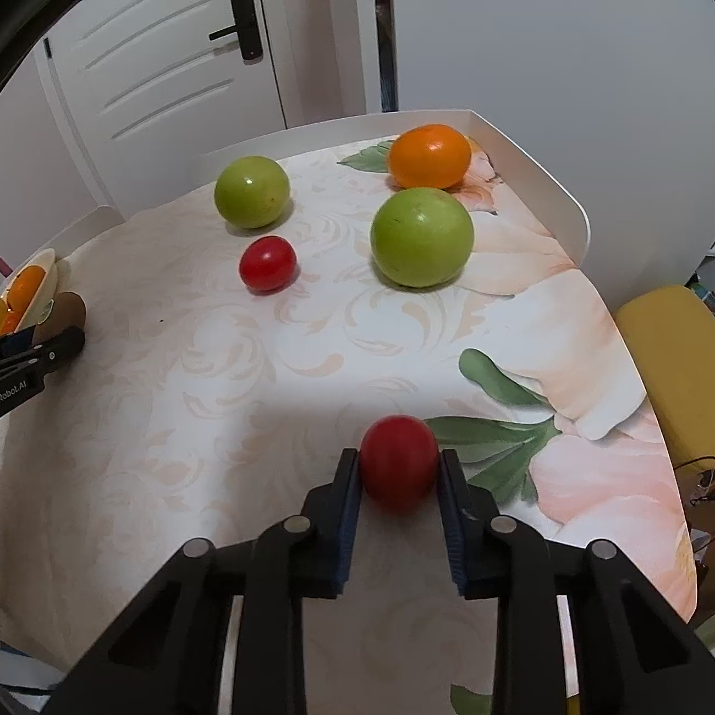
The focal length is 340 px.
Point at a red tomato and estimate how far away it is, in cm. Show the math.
Position in the image: (398, 462)
Endpoints: (358, 465), (439, 465)
Span in the image = 439 - 358 = 81 px
True span: about 2.7 cm
Depth = focal length * true span / span in the image = 340 * 2.7 / 81 = 11.3 cm
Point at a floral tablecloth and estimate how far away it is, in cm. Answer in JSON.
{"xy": [186, 374], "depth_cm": 15.1}
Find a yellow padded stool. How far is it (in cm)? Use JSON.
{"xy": [684, 368], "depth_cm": 49.2}
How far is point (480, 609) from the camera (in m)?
0.098
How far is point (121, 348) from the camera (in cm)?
16.3
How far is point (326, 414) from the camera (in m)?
0.139
